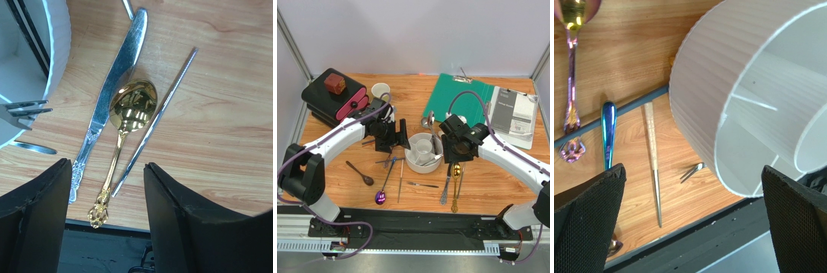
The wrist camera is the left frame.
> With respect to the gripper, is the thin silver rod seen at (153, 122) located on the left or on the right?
Easy: right.
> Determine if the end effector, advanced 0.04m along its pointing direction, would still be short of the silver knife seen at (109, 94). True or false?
true
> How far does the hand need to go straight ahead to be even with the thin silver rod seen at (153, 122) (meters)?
Roughly 0.088m.
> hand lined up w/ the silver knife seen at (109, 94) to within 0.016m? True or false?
false
